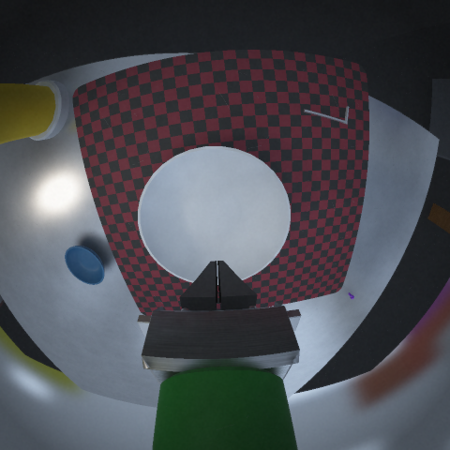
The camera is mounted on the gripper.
Looking at the bowl at 84,264 and the hex key, the one closer to the robot's fingers is the hex key.
Looking at the point at 75,217 and the bowl at 214,213, the one closer to the robot's fingers is the bowl at 214,213.
Looking at the point at 156,63 and the point at 7,156, the one closer to the robot's fingers is the point at 156,63.
